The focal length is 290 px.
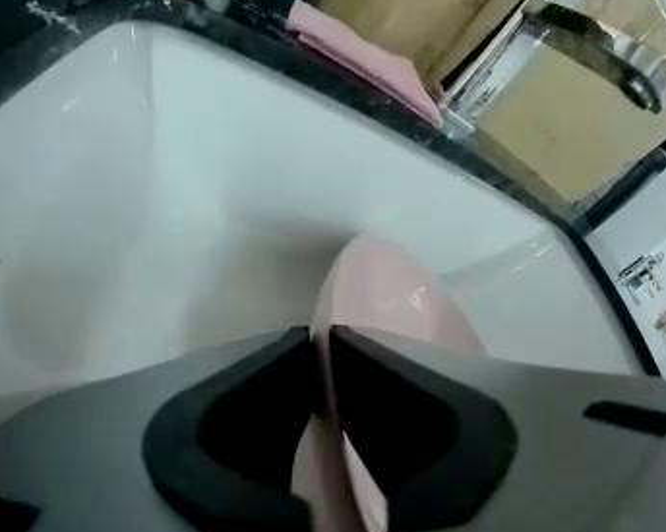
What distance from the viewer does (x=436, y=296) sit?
0.643 ft

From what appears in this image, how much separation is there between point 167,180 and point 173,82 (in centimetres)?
5.6

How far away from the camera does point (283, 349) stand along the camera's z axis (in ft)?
0.336

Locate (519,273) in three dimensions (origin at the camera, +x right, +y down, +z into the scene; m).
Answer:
(0.209, 0.018, 0.310)

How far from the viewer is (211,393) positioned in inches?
2.80

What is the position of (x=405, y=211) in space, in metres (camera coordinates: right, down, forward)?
(0.054, -0.039, 0.213)

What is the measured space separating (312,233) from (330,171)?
0.178ft

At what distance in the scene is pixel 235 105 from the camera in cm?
12.1

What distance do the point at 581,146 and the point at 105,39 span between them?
20.10 inches

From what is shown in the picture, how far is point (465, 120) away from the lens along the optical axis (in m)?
0.206

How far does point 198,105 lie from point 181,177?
0.045m

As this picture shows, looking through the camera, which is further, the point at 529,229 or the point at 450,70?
the point at 529,229

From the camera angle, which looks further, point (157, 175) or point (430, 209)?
point (430, 209)

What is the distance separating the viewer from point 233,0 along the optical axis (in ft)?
0.337

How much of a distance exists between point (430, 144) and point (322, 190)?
74 millimetres

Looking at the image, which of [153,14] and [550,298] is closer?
[153,14]

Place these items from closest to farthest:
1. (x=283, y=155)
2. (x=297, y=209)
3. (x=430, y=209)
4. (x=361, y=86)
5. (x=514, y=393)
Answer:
1. (x=514, y=393)
2. (x=361, y=86)
3. (x=283, y=155)
4. (x=297, y=209)
5. (x=430, y=209)

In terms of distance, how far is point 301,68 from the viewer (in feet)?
0.366

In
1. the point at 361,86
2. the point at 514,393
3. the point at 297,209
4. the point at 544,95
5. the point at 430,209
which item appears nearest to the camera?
the point at 514,393

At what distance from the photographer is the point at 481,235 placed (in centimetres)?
26.5

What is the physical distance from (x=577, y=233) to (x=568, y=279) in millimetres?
61

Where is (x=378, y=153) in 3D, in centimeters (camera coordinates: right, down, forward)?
(2.8, -6.5, 16.4)

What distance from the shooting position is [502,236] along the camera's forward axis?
0.916 ft
